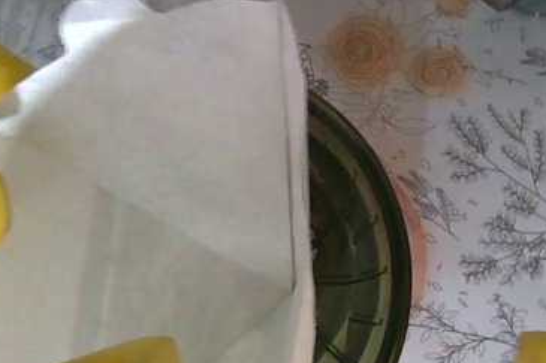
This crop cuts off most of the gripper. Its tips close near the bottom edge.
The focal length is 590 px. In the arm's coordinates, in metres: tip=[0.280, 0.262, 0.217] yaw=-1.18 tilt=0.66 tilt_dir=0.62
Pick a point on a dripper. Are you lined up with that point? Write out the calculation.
Dripper: at (361, 275)
Spot straight below the gripper: (379, 331)
Offset right in the picture ≈ -0.005 m
Offset up in the picture ≈ 0.013 m
Picture right, in the arm's axes = (cos(yaw), sin(yaw)) = (cos(-1.18), sin(-1.18)) = (0.381, -0.925)
Picture up, in the arm's axes = (-sin(yaw), cos(yaw)) = (0.925, 0.381)
Move = offset right × picture right + offset up × picture up = -0.005 × (0.381, -0.925) + 0.013 × (0.925, 0.381) = (0.010, 0.010) m
New position = tip + move = (0.280, 0.262) + (0.010, 0.010) = (0.290, 0.272) m
Distance to move = √(0.010² + 0.010²) = 0.014 m
Lined up (within 0.02 m)? 0.014 < 0.02, so yes
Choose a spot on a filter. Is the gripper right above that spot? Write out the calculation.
Filter: at (156, 171)
Spot straight below the gripper: (379, 331)
Offset right in the picture ≈ -0.040 m
Offset up in the picture ≈ 0.035 m
Picture right, in the arm's axes = (cos(yaw), sin(yaw)) = (cos(-1.18), sin(-1.18)) = (0.381, -0.925)
Picture up, in the arm's axes = (-sin(yaw), cos(yaw)) = (0.925, 0.381)
Move = offset right × picture right + offset up × picture up = -0.040 × (0.381, -0.925) + 0.035 × (0.925, 0.381) = (0.017, 0.050) m
New position = tip + move = (0.280, 0.262) + (0.017, 0.050) = (0.297, 0.312) m
Distance to move = √(0.017² + 0.050²) = 0.053 m
Lined up (within 0.02 m)? 0.053 ≥ 0.02, so no
